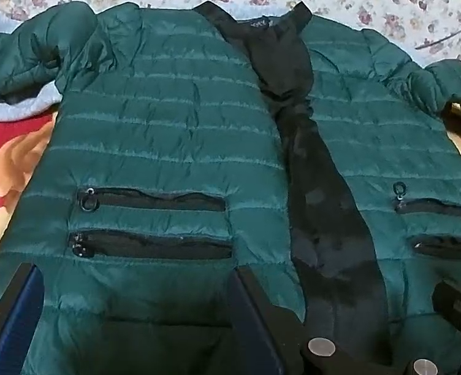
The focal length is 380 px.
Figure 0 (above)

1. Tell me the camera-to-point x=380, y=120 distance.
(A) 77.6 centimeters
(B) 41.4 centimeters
B
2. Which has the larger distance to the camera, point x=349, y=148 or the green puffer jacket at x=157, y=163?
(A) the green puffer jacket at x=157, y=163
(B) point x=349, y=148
B
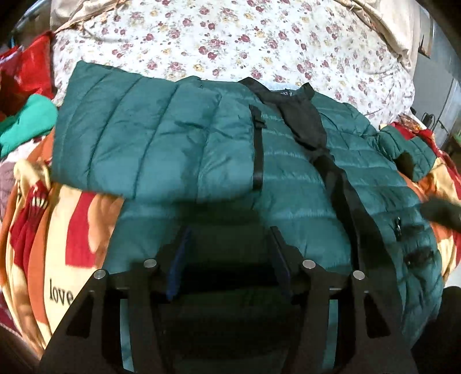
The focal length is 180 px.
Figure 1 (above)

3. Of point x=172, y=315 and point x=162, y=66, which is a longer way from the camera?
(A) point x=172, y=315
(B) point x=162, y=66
B
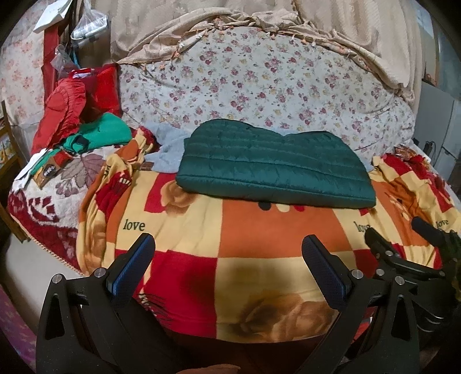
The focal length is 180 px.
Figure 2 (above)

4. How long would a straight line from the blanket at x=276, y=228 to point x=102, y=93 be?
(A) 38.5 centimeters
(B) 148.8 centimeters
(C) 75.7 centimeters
C
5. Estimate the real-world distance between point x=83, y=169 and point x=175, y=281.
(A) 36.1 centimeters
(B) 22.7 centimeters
A
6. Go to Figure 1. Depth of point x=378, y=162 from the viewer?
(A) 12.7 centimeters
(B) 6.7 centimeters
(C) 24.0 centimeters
C
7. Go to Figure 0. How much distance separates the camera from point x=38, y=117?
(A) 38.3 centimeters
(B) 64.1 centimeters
A
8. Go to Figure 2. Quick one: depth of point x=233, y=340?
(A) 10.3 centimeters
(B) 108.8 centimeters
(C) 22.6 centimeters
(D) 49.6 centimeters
C
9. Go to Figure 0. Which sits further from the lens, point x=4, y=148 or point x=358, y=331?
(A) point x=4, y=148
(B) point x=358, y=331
A
